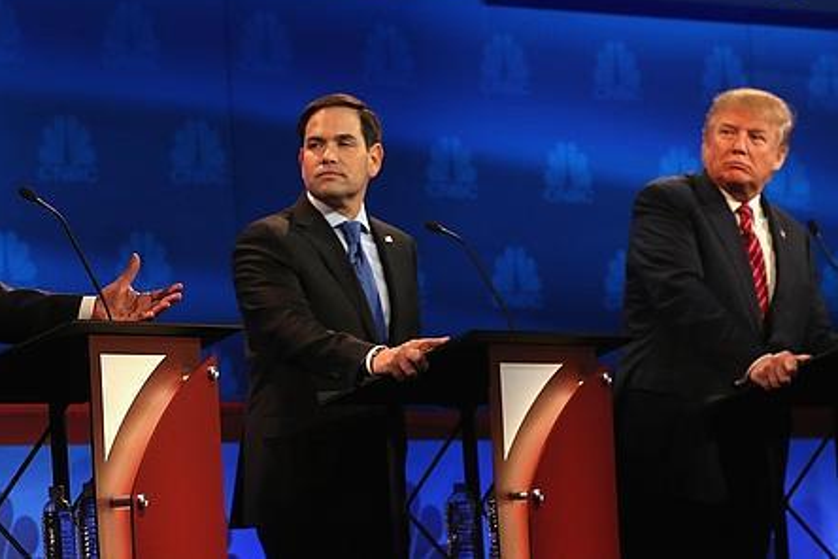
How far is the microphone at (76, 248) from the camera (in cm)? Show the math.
Opposite edges: (21, 187), (112, 316)
Real size parallel to the image plane ≈ 33.7 cm
Size in the image = √((112 - 21)² + (316 - 187)²) = 158 px
Focal length ≈ 4090 px
Depth = focal length · real size / size in the image = 4090 · 33.7 / 158 = 872.4 cm
